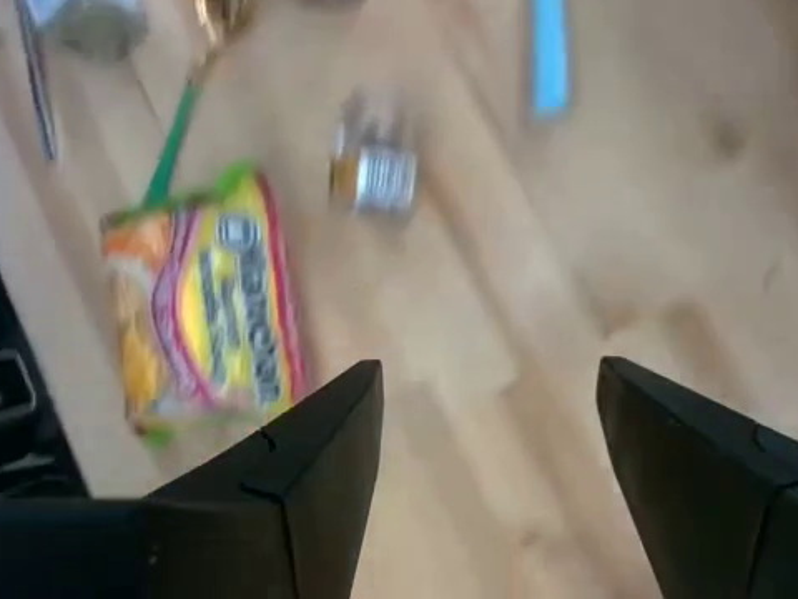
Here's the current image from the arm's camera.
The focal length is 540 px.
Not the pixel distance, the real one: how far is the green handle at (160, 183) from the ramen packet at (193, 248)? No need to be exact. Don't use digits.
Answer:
nine centimetres
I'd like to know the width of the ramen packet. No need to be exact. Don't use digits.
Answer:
ten centimetres
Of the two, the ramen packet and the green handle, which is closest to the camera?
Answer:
the ramen packet
